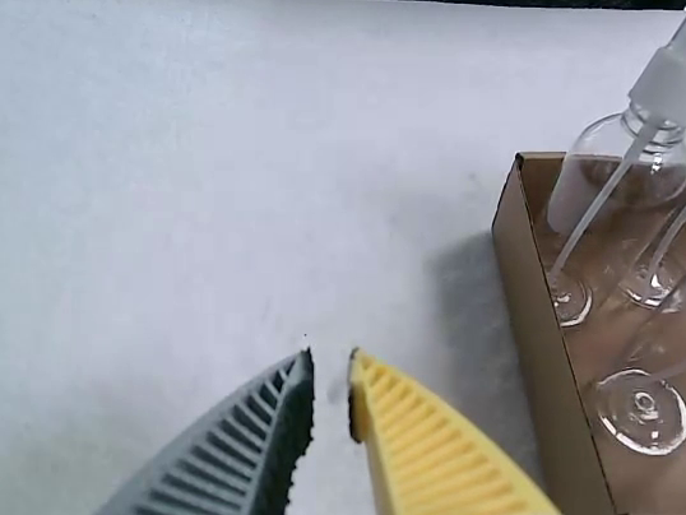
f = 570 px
Query: So how far is the surface at column 295, row 65 from the surface at column 216, row 111?
Result: 6.5 cm
Query: am i right that the surface at column 624, row 402 is further from camera than the surface at column 295, row 65
Answer yes or no.
Result: no
Query: Which of the two, the surface at column 325, row 140 or the surface at column 190, row 23, is further from the camera?
Result: the surface at column 190, row 23
Query: How far apart, point to point, are the surface at column 325, row 140 and the surface at column 624, row 402?
Result: 20.5 cm
Query: Need depth of the surface at column 158, row 376 from the camera.
Result: 24.6 cm
Query: Distance from the surface at column 190, row 23 to the surface at column 158, row 376?
Result: 26.2 cm
Query: Compute the depth of the surface at column 427, row 212 in camera coordinates.
Result: 30.6 cm
Query: So how far away from us is the surface at column 216, row 111 in this picture?
Result: 34.7 cm
